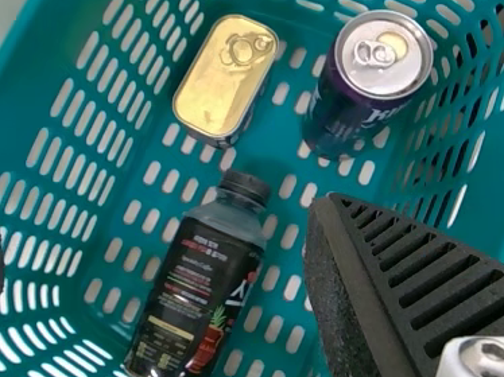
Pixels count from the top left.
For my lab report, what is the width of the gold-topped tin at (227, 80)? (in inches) Roughly 2 inches
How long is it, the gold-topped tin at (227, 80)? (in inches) Roughly 4 inches
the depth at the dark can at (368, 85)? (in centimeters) Roughly 30 centimeters
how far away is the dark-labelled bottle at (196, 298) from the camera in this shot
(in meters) Roughly 0.36 meters
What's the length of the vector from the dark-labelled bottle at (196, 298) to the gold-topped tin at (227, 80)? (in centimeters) Roughly 17 centimeters
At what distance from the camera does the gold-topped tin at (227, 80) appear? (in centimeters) Roughly 41 centimeters
